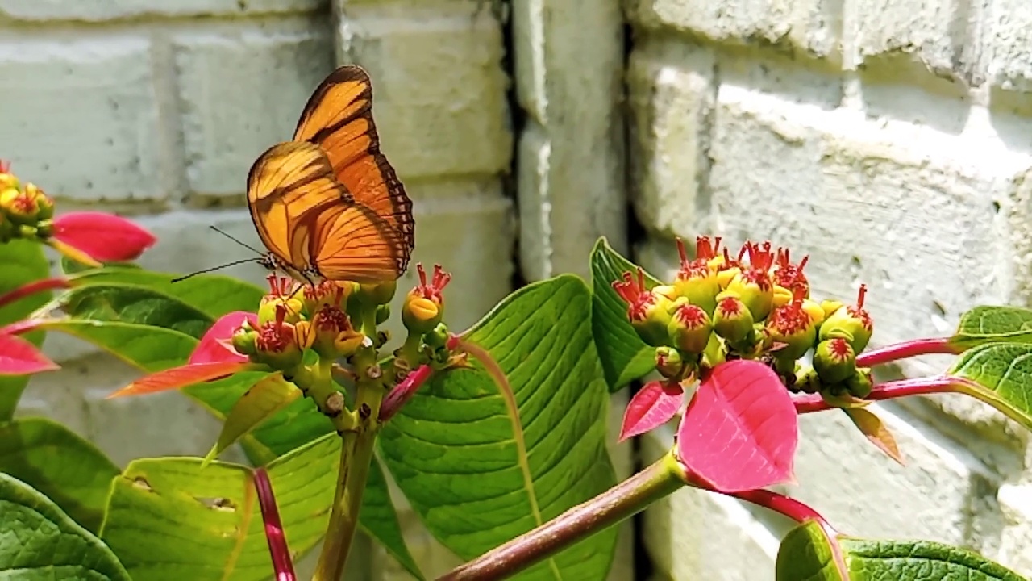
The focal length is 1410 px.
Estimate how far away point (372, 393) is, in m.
0.36
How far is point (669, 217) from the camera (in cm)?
61.2
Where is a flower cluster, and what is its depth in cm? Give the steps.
Position in the image: (749, 317)
Edges: (613, 286), (865, 346)
Size in pixels = √((865 − 613)² + (346 − 286)²) = 259 px
Actual size ≈ 6.1 cm
Distance = focal length × actual size ÷ size in pixels = 1410 × 6.1 ÷ 259 = 33.2 cm
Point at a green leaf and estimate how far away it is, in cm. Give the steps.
Position in the image: (511, 440)
Edges: (474, 556), (559, 277)
Size in pixels = √((559 − 474)² + (556 − 277)²) = 292 px
Actual size ≈ 9.5 cm
Distance = focal length × actual size ÷ size in pixels = 1410 × 9.5 ÷ 292 = 45.9 cm
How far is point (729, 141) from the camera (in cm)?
55.8
